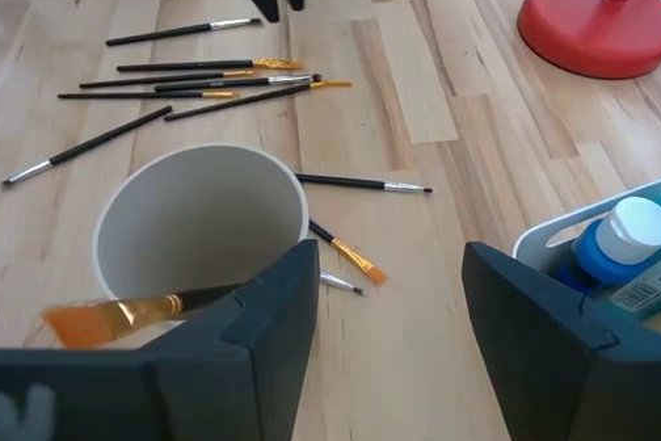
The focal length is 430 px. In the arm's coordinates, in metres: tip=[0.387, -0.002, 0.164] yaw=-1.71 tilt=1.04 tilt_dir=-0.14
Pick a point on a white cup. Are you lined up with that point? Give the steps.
White cup: pixel (205, 217)
Spot straight below the gripper: (376, 429)
Offset right in the picture: about -0.089 m
Offset up in the picture: about 0.077 m
Picture right, in the arm's axes = (cos(yaw), sin(yaw)) = (cos(-1.71), sin(-1.71)) = (-0.139, -0.990)
Picture up, in the arm's axes = (-sin(yaw), cos(yaw)) = (0.990, -0.139)
Move = offset right * picture right + offset up * picture up = -0.089 * (-0.139, -0.990) + 0.077 * (0.990, -0.139) = (0.089, 0.077) m
Goal = tip + move = (0.387, -0.002) + (0.089, 0.077) = (0.476, 0.075) m
Distance to move = sqrt(0.089^2 + 0.077^2) = 0.118 m
Lined up (within 0.02 m)? 0.118 >= 0.02, so no
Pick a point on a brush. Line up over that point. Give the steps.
Brush: pixel (374, 273)
Spot straight below the gripper: (376, 429)
Offset right in the picture: about 0.000 m
Offset up in the picture: about 0.094 m
Picture right, in the arm's axes = (cos(yaw), sin(yaw)) = (cos(-1.71), sin(-1.71)) = (-0.139, -0.990)
Picture up, in the arm's axes = (-sin(yaw), cos(yaw)) = (0.990, -0.139)
Move = offset right * picture right + offset up * picture up = 0.000 * (-0.139, -0.990) + 0.094 * (0.990, -0.139) = (0.093, -0.013) m
Goal = tip + move = (0.387, -0.002) + (0.093, -0.013) = (0.480, -0.015) m
Distance to move = sqrt(0.093^2 + (-0.013)^2) = 0.094 m
Lined up to begin with (within 0.02 m)? 0.094 >= 0.02, so no
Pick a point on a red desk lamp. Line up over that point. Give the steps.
Red desk lamp: pixel (598, 25)
Spot straight below the gripper: (376, 429)
Offset right in the picture: about 0.217 m
Offset up in the picture: about 0.334 m
Picture right, in the arm's axes = (cos(yaw), sin(yaw)) = (cos(-1.71), sin(-1.71)) = (-0.139, -0.990)
Picture up, in the arm's axes = (-sin(yaw), cos(yaw)) = (0.990, -0.139)
Move = offset right * picture right + offset up * picture up = 0.217 * (-0.139, -0.990) + 0.334 * (0.990, -0.139) = (0.300, -0.261) m
Goal = tip + move = (0.387, -0.002) + (0.300, -0.261) = (0.687, -0.263) m
Distance to move = sqrt(0.300^2 + (-0.261)^2) = 0.398 m
Lined up to begin with (within 0.02 m)? 0.398 >= 0.02, so no
